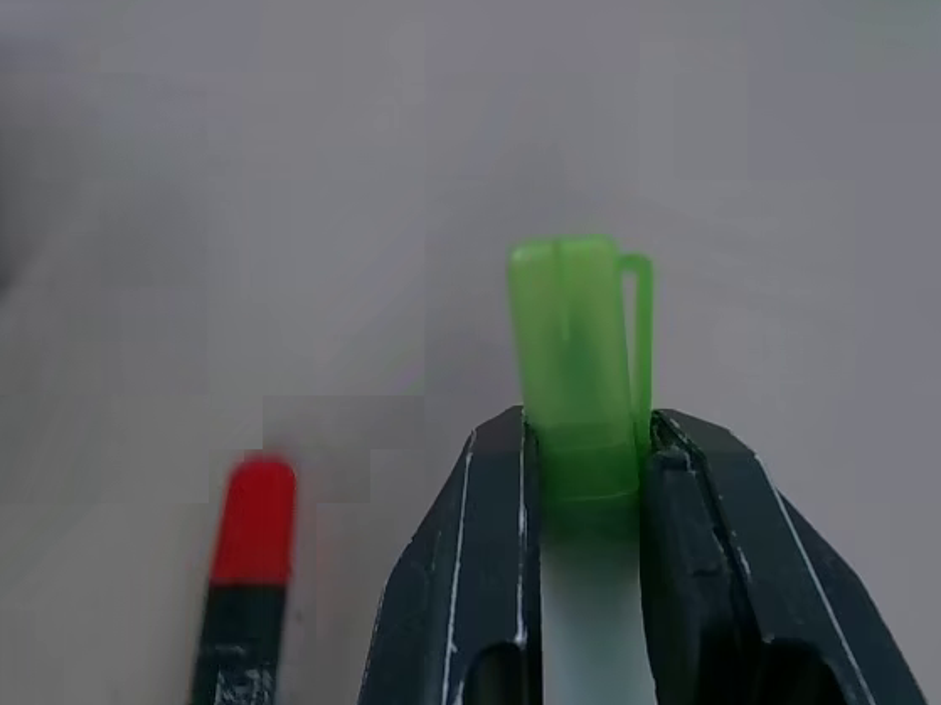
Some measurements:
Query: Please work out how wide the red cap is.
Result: approx. 1.6 cm
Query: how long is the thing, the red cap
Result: approx. 2.9 cm
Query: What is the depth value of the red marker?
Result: approx. 13.7 cm
